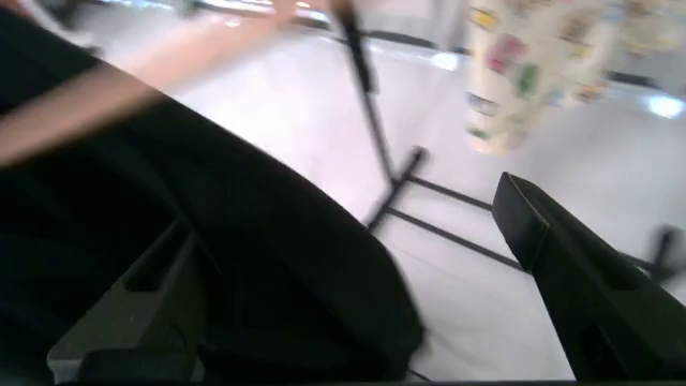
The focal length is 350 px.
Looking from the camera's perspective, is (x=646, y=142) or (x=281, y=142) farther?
(x=281, y=142)

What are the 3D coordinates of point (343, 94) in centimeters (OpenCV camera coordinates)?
(1.2, -43.9, 154.8)

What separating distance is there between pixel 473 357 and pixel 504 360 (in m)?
0.073

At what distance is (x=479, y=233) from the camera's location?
3.422ft

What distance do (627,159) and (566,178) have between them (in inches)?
7.36

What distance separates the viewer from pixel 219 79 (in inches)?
74.16

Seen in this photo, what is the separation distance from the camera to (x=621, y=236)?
0.931 m

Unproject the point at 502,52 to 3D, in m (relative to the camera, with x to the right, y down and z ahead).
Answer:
(0.184, -0.161, 0.391)

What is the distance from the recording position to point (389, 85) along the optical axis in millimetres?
1510

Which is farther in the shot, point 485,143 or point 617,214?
point 617,214

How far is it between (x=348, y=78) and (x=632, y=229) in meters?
1.191

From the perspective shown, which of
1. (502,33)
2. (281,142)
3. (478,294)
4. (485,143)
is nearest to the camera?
(502,33)

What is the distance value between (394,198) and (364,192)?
0.119 metres

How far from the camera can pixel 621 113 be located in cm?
113.4

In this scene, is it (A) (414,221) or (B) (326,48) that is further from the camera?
(B) (326,48)

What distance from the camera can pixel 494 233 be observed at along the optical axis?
103.2cm

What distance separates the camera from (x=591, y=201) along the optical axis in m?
1.005

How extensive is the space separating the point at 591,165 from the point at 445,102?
55.0 centimetres

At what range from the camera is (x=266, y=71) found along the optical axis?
1.805m

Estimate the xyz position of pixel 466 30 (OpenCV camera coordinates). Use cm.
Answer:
(52.1, -67.3, 142.1)

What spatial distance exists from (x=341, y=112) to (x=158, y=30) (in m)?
1.774

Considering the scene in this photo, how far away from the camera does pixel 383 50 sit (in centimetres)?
164.5

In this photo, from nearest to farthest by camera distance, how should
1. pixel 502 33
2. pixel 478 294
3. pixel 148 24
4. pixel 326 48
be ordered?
pixel 502 33
pixel 478 294
pixel 326 48
pixel 148 24
